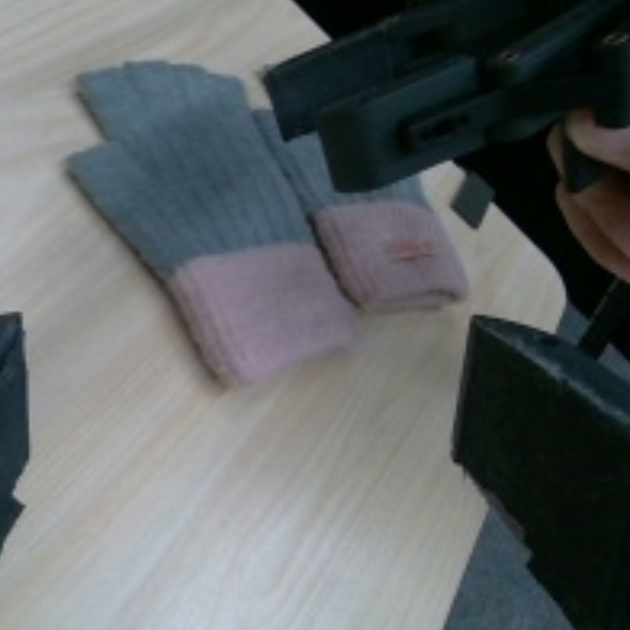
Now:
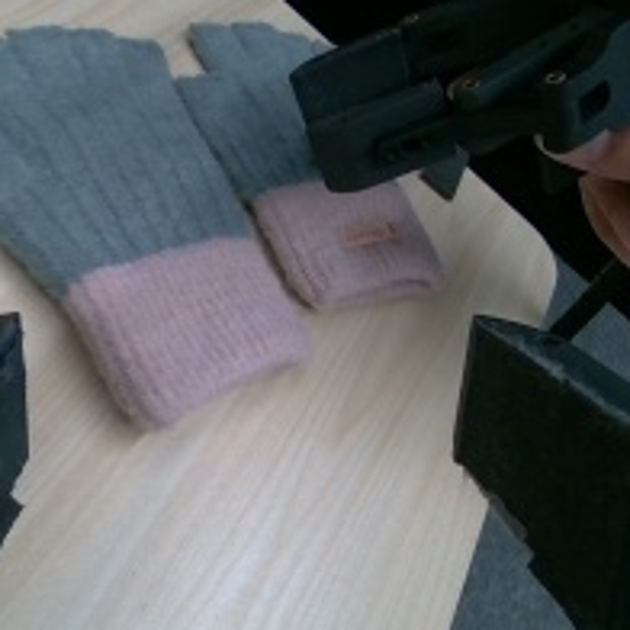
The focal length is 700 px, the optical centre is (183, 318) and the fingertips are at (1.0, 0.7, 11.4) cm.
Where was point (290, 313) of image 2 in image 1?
[343, 307]
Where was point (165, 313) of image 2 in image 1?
[248, 296]
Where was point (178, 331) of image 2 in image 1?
[259, 312]
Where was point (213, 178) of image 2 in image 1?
[284, 193]
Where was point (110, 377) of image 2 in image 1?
[206, 343]
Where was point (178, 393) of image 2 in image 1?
[259, 359]
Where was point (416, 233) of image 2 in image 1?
[448, 251]
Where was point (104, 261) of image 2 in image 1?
[201, 252]
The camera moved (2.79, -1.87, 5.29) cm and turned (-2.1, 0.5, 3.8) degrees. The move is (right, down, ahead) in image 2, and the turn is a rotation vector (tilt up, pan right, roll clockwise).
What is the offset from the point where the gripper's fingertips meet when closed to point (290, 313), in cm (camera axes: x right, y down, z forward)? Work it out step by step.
Match in image 1: (343, 307)
Lens distortion: small
With the camera's turn undone = (343, 307) rotated by (2.1, -0.5, -3.8) degrees = (335, 271)
Shift in x = 335 - 290 = 45 px
Pixels from centre = 335 - 183 = 152 px
Depth = (focal length · move right - pixels from centre · move ahead) / shift = (700 · 2.79 - 152 · 5.29) / 45 = (1953 - 804.08) / 45 = 1148.92 / 45 = 25.5 cm
Right of the camera = (x - centre x) · depth / focal length = (290 - 183) · 25.5 / 700 = 3.9 cm
Down from the camera = (y - centre y) · depth / focal length = (313 - 318) · 25.5 / 700 = -0.2 cm
Offset = (right, down, depth) - fingertips = (3.9, -0.2, 25.5) - (1.0, 0.7, 11.4) = (2.9, -0.9, 14.1) cm
Between the fingers? no
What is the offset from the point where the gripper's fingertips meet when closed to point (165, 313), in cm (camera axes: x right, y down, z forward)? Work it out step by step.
Match in image 1: (248, 296)
Lens distortion: small
With the camera's turn undone = (248, 296) rotated by (2.1, -0.5, -3.8) degrees = (240, 266)
Shift in x = 240 - 165 = 75 px
Pixels from centre = 240 - 183 = 57 px
Depth = (focal length · move right - pixels from centre · move ahead) / shift = (700 · 2.79 - 57 · 5.29) / 75 = (1953 - 301.53) / 75 = 1651.47 / 75 = 22.0 cm
Right of the camera = (x - centre x) · depth / focal length = (165 - 183) · 22.0 / 700 = -0.6 cm
Down from the camera = (y - centre y) · depth / focal length = (313 - 318) · 22.0 / 700 = -0.2 cm
Offset = (right, down, depth) - fingertips = (-0.6, -0.2, 22.0) - (1.0, 0.7, 11.4) = (-1.6, -0.9, 10.6) cm
Between the fingers? no
